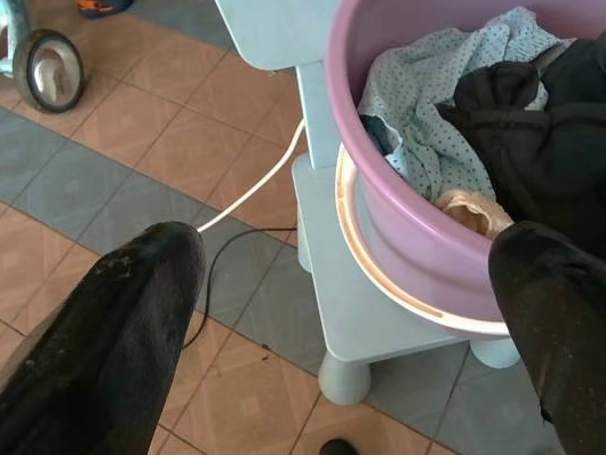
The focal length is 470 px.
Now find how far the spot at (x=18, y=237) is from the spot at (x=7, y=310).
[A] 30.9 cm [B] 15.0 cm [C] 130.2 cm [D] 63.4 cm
[B]
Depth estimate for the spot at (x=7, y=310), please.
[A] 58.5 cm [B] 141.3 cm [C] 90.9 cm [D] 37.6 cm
[C]
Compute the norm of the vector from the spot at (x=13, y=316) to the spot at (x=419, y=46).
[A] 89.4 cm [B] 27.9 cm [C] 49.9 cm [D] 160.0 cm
[A]
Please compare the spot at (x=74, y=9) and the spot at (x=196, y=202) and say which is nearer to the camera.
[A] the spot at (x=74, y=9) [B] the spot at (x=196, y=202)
[B]
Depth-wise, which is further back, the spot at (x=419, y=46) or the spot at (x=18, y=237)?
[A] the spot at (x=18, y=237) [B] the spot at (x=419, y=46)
[A]
